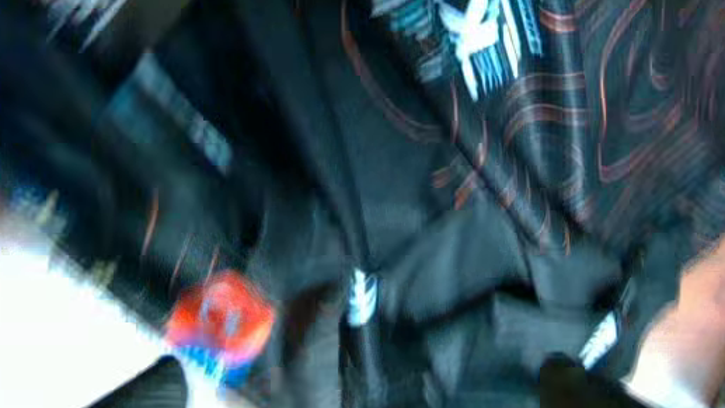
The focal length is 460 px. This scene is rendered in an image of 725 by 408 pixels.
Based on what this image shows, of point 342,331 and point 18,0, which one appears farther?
point 342,331

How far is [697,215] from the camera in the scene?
273 millimetres

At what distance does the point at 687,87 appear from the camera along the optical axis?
21.9 cm

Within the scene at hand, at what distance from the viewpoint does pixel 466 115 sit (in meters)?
0.153

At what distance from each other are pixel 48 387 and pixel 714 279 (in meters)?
0.430

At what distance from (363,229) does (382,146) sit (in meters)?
0.028

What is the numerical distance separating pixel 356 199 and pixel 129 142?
0.066m

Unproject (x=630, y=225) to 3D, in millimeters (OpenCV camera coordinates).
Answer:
(144, 11, 243)

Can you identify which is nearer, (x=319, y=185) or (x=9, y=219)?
(x=9, y=219)

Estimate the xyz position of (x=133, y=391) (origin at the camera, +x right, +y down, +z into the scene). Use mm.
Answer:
(-38, 31, 74)

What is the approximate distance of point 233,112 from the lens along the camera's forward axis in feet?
0.377

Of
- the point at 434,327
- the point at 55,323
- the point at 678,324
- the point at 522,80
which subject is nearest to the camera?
the point at 55,323

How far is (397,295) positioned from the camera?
0.170m

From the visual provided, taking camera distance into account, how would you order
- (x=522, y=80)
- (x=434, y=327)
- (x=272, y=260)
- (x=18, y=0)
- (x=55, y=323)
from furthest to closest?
(x=434, y=327) > (x=522, y=80) > (x=272, y=260) > (x=55, y=323) > (x=18, y=0)

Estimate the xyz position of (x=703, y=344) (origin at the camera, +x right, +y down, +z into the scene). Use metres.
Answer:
(0.310, 0.128, 0.405)

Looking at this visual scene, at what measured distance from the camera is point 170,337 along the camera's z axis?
12.8 centimetres

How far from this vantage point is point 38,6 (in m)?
0.087

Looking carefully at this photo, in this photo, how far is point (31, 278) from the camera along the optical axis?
0.350 feet

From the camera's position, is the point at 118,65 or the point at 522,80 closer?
the point at 118,65

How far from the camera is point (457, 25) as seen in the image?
13.7cm

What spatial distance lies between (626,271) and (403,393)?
0.483ft

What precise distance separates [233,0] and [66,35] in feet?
0.116

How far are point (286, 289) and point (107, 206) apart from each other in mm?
59
